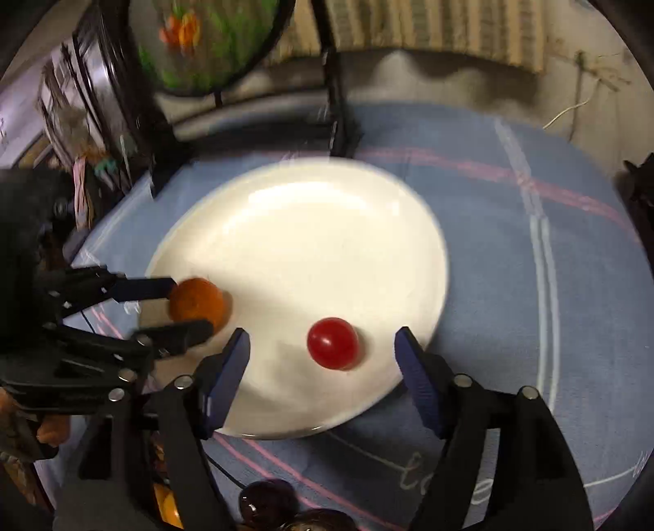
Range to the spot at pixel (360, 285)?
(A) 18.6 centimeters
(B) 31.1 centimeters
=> A
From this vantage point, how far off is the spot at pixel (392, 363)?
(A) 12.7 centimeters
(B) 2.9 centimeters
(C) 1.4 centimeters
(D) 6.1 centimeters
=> A
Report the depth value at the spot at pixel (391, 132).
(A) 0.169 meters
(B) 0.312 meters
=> B
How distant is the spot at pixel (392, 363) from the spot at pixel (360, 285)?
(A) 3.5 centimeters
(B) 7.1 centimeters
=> B
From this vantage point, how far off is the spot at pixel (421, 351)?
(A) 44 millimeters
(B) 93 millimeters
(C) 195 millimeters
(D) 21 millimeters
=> B
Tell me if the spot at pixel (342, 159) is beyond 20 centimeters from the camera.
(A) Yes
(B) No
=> A
